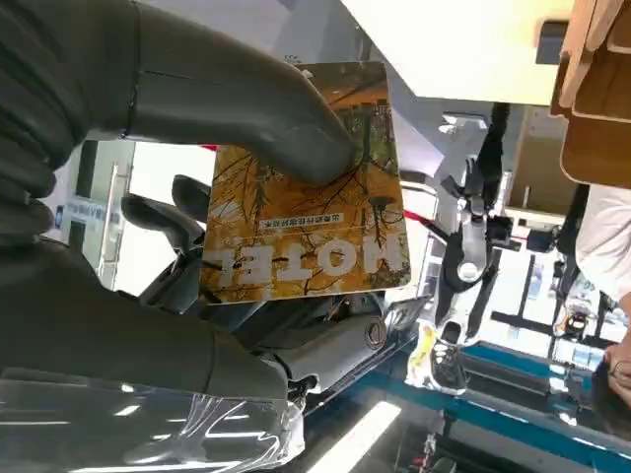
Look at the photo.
The point at column 456, row 375 — depth in metres? No need to be exact.
2.0m
i need the depth for the point at column 426, row 341
[metres] No need to be exact.
2.1m
Which is nearest the camera out of the point at column 615, row 203 and the point at column 444, row 332?
the point at column 615, row 203
Could you estimate how far the point at column 448, row 343 is from the camera in metres? No need to be exact.
1.8m
So how far is the point at column 438, row 362 from the point at column 492, row 267 in metres? No need to be exact.
0.5m
If I'm looking through this camera, how far away is the point at column 438, row 362 in metres? No need to be exact.
2.0m
